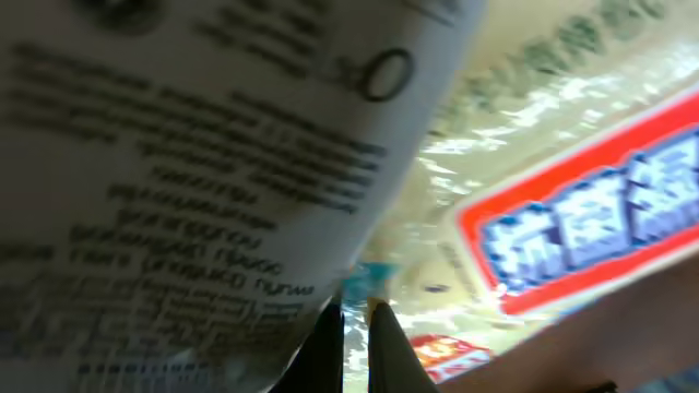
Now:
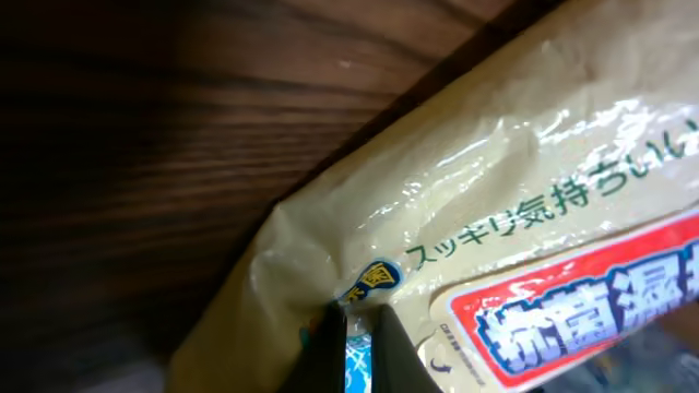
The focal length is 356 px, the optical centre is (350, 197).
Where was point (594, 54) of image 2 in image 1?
out of view
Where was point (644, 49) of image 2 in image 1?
out of view
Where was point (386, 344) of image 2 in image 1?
on the gripper
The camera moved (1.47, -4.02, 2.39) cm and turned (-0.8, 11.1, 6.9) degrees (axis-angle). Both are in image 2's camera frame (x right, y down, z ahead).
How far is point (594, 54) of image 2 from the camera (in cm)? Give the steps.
Same point in image 1: out of view, so can't triangulate
Estimated depth ≈ 6.9 cm
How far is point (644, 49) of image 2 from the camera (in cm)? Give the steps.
Same point in image 1: out of view, so can't triangulate
Estimated depth ≈ 6.9 cm
